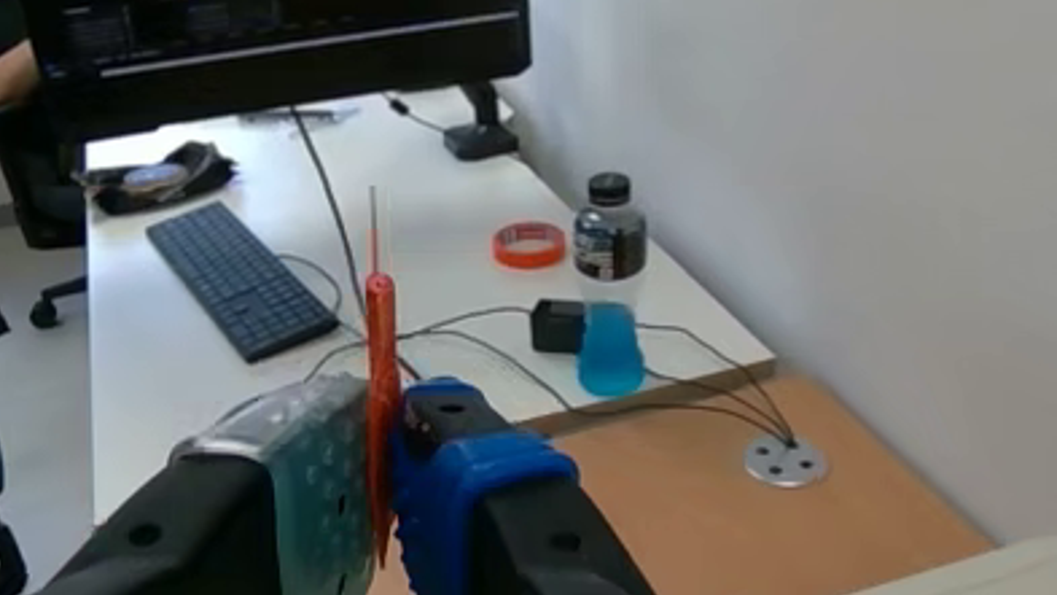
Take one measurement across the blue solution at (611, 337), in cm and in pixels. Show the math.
True size: about 9.6 cm
Endpoints: (611, 302), (611, 397)
Size in the image = 397 - 302 = 95 px
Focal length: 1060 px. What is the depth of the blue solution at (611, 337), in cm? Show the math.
Depth = focal length * true size / size in the image = 1060 * 9.6 / 95 = 107.1 cm
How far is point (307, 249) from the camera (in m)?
1.37
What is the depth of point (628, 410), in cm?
105.6
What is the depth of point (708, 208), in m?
1.22
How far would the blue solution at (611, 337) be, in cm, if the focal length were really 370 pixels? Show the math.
Depth = focal length * true size / size in the image = 370 * 9.6 / 95 = 37.4 cm
